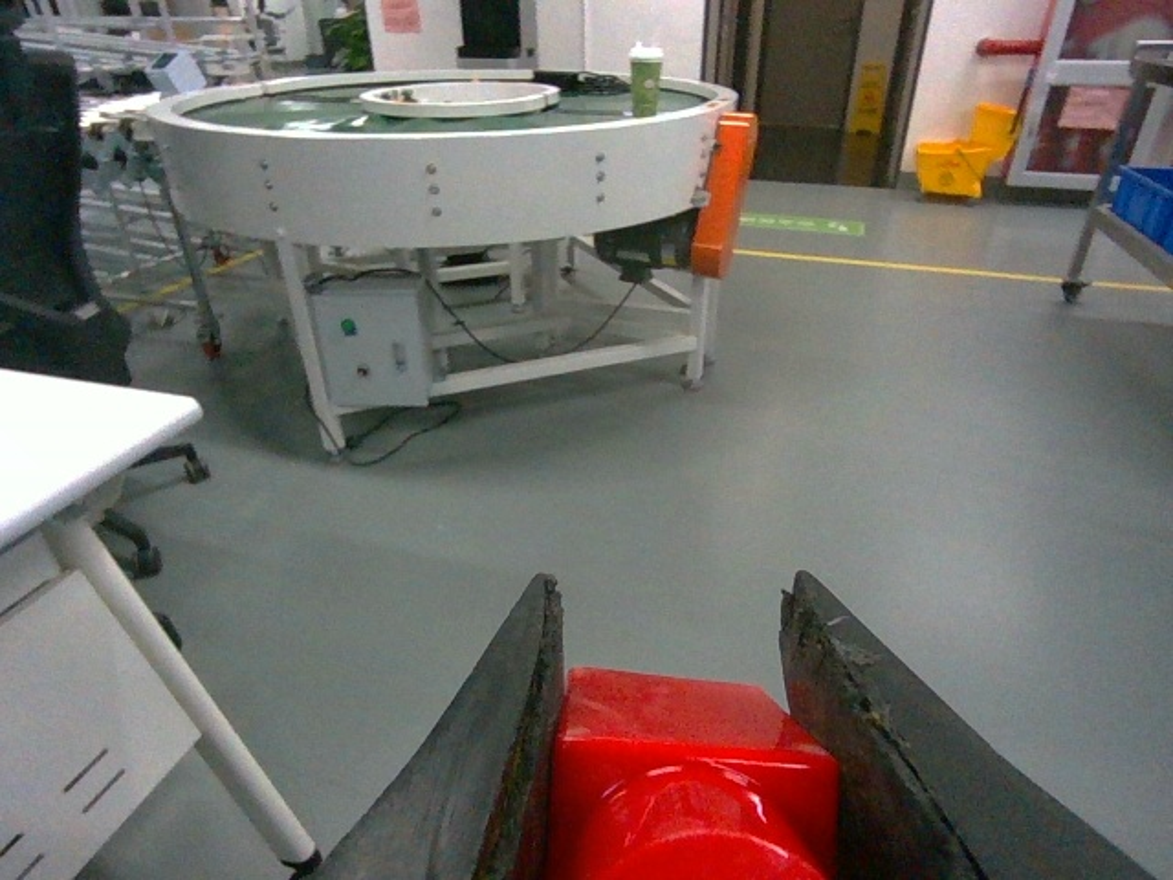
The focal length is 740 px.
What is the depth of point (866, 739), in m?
0.07
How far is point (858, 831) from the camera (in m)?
0.08
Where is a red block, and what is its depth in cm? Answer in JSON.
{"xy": [690, 748], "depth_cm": 7.4}
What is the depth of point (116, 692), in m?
0.79
